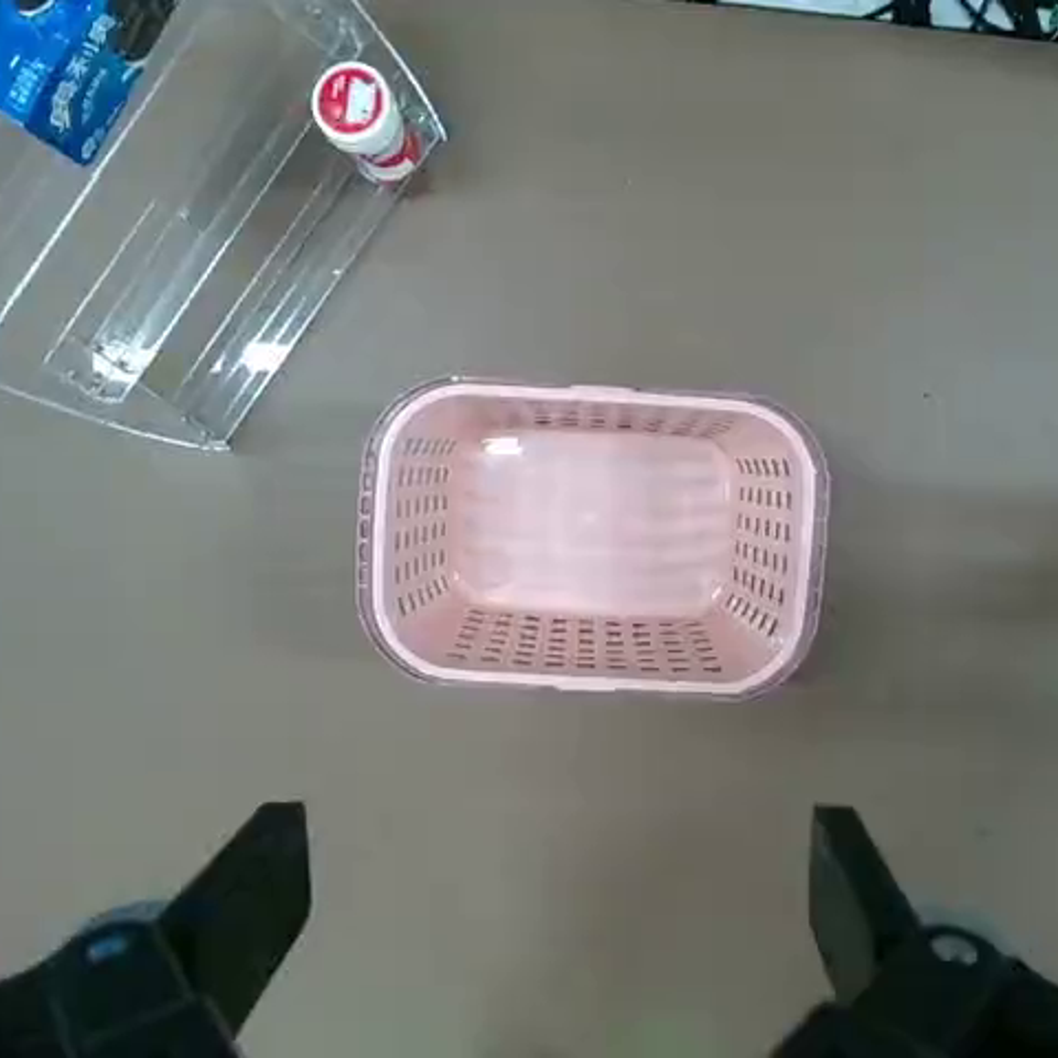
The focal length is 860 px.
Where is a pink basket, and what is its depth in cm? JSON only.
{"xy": [587, 538], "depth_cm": 72.2}
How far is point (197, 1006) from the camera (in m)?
0.081
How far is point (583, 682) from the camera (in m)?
0.566
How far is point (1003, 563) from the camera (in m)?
0.740
